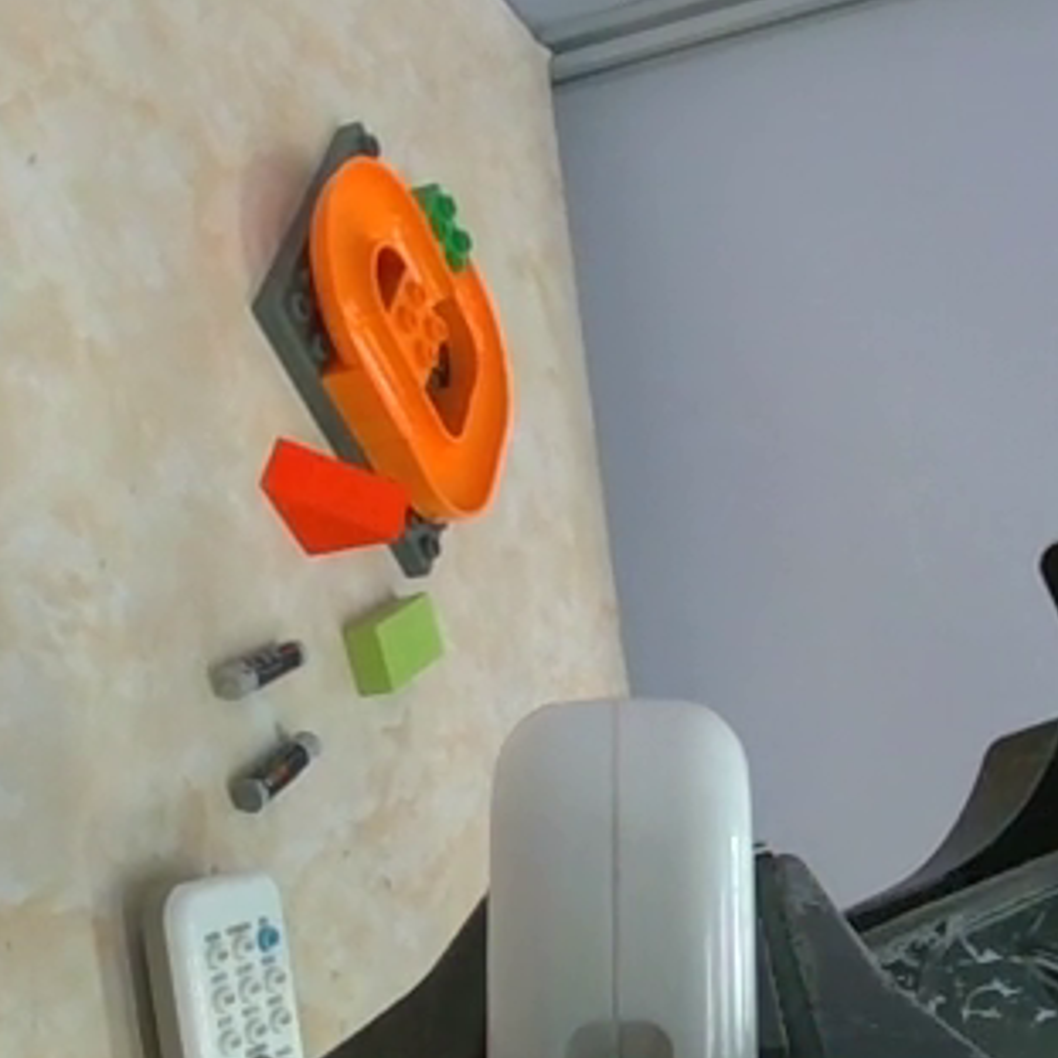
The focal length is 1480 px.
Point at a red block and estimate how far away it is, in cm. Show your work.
Pixel: (335, 498)
Endpoints: (262, 482), (402, 536)
Size in pixels = sqrt((402 - 262)^2 + (536 - 482)^2) = 150 px
Physical size: about 5.0 cm
Depth = focal length * physical size / size in pixels = 1480 * 5.0 / 150 = 49.3 cm
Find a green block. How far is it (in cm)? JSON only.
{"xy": [389, 641], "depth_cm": 53.0}
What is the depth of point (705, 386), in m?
0.885
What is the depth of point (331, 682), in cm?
51.0
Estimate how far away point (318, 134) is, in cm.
56.2
